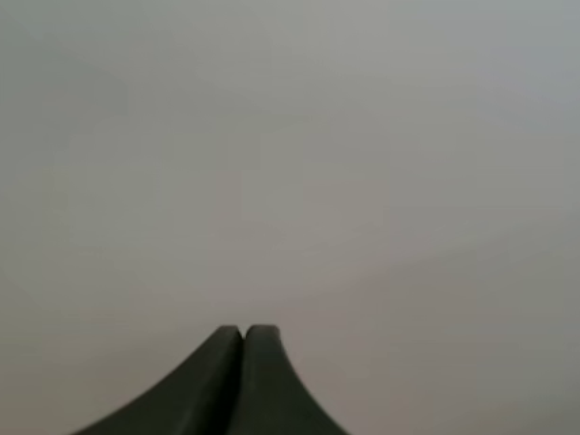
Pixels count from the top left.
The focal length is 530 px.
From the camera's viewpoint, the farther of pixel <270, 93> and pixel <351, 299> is pixel <351, 299>.
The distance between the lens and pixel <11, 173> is 12.4 inches.
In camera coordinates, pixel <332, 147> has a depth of 11.7 inches.
